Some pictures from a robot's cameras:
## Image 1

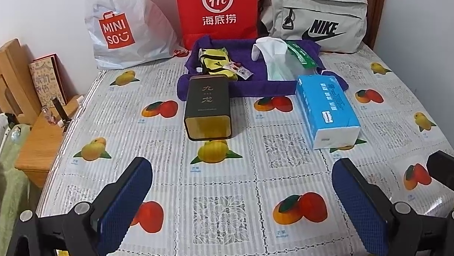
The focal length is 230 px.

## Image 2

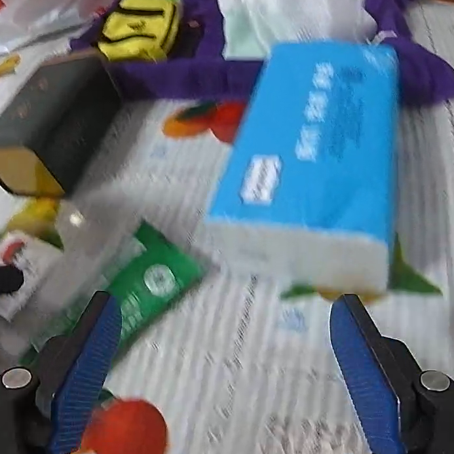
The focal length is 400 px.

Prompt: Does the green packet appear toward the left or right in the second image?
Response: Left.

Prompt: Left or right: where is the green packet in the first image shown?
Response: Right.

